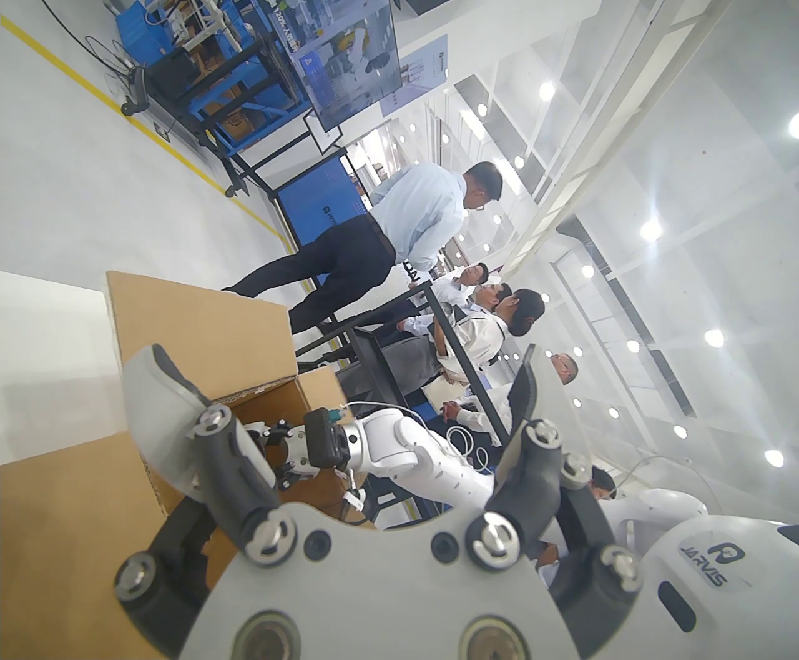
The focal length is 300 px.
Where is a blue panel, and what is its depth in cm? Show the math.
Position in the image: (319, 210)
Endpoints: (287, 218), (352, 182)
Size in pixels = √((352 − 287)² + (218 − 182)²) = 74 px
Real size ≈ 87.9 cm
Distance from the camera = focal length × real size / size in pixels = 300 × 87.9 / 74 = 356.4 cm
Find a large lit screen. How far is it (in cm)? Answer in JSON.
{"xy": [349, 56], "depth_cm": 210.6}
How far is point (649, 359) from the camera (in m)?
4.942
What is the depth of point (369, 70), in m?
2.288
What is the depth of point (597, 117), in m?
3.829
